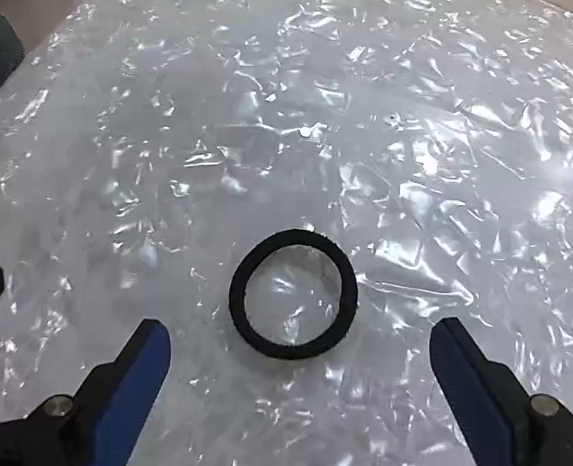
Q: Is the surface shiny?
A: Yes, it reflects light.
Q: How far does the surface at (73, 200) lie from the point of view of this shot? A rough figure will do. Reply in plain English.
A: Seen from the camera, the surface at (73, 200) lies at a depth of 188 millimeters.
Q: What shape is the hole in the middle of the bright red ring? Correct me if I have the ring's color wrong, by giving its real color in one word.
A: Black
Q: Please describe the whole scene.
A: A thin, dark ring lies flat on a shiny, silvery-grey surface with a crinkled, pearly look. Two dark gripper fingers reach in from the bottom corners, one on each side.
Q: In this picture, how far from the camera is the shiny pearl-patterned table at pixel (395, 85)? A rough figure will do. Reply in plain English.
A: The distance between the camera and the shiny pearl-patterned table at pixel (395, 85) comes out to 200 millimeters.
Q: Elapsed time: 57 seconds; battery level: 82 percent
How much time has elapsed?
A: The elapsed time is 57 seconds.
